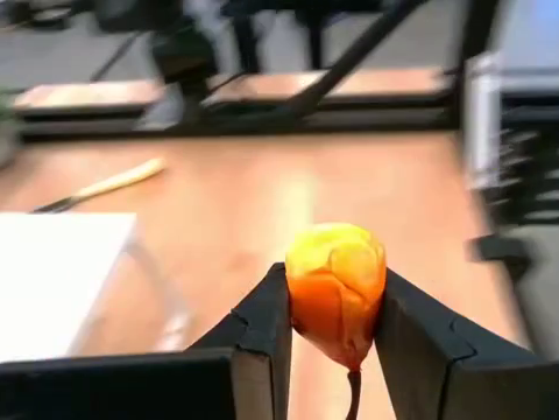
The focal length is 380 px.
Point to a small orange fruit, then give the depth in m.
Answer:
(337, 289), 0.088 m

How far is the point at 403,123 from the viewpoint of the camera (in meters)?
0.515

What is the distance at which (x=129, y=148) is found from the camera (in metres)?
0.574

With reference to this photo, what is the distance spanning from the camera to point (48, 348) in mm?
202

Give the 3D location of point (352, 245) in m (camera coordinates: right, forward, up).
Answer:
(0.018, 0.091, -0.009)

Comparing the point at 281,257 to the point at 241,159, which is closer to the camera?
the point at 281,257

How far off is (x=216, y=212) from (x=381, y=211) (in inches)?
7.64

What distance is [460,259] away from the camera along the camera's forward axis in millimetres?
365

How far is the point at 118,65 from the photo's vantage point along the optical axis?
2671mm

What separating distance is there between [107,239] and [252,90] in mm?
415

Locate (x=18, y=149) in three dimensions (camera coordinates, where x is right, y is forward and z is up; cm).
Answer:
(-40.9, 60.6, 9.4)

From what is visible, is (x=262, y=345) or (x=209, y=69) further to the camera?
(x=209, y=69)

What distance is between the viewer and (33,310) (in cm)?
22.1

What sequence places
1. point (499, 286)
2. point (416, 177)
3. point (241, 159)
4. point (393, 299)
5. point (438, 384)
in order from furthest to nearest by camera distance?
point (241, 159)
point (416, 177)
point (499, 286)
point (393, 299)
point (438, 384)

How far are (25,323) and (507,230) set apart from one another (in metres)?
0.428

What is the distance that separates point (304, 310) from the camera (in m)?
0.092

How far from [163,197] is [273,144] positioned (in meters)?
0.167

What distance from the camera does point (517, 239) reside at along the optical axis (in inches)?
14.56
